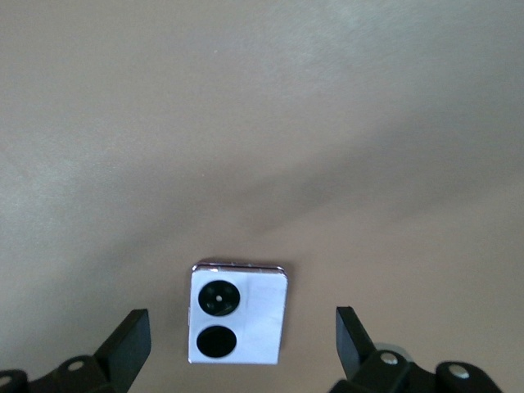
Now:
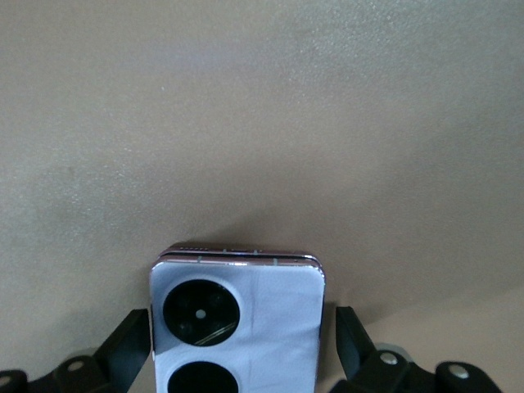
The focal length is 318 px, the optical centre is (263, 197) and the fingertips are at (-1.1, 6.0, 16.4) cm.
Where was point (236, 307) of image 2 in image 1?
[238, 295]
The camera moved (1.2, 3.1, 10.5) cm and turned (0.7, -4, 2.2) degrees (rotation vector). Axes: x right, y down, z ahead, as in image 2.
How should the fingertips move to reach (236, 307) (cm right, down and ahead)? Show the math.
Match in image 1: (238, 295)
Lens distortion: small
Corrected for the turn = (238, 295) rotated by (-0.7, 4, -2.2) degrees = (264, 299)
Parallax in x = 264 − 236 = 28 px
Pixels from centre = 264 − 263 = 1 px
Depth = (focal length × move right − pixels from centre × move ahead) / parallax = (318 × 1.2 − 1 × 10.5) / 28 = (381.6 − 10.5) / 28 = 371.1 / 28 = 13.3 cm
Right of the camera = (x − centre x) × depth / focal length = (236 − 263) × 13.3 / 318 = -1.1 cm
Down from the camera = (y − centre y) × depth / focal length = (307 − 197) × 13.3 / 318 = 4.6 cm
Offset = (right, down, depth) − fingertips = (-1.1, 4.6, 13.3) − (-1.1, 6.0, 16.4) = (0.0, -1.4, -3.1) cm
Between the fingers? maybe
